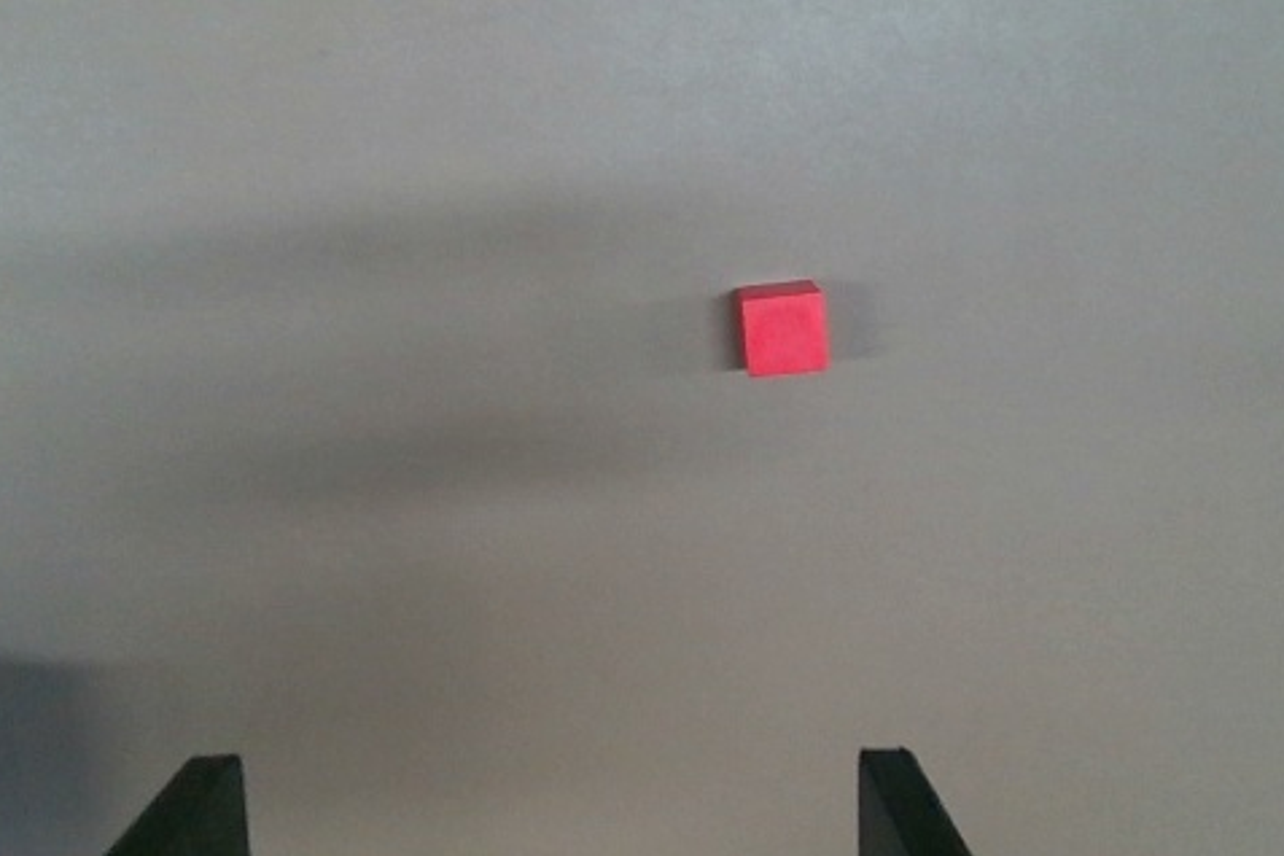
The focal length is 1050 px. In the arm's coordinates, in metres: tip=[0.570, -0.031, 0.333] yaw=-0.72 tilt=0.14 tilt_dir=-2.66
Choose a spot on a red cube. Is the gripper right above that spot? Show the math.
Red cube: pixel (787, 343)
Where the gripper would land: (629, 337)
Gap right in the picture ≈ 0.071 m
Gap up in the picture ≈ 0.002 m
Picture right, in the arm's axes = (cos(yaw), sin(yaw)) = (cos(-0.72), sin(-0.72)) = (0.752, -0.659)
Picture up, in the arm's axes = (-sin(yaw), cos(yaw)) = (0.659, 0.752)
Move = gap right × picture right + gap up × picture up = 0.071 × (0.752, -0.659) + 0.002 × (0.659, 0.752) = (0.055, -0.045) m
Target = tip + move = (0.570, -0.031) + (0.055, -0.045) = (0.625, -0.076) m
Length of the move = √(0.055² + (-0.045)²) = 0.071 m
Lined up (within 0.02 m)? 0.071 ≥ 0.02, so no
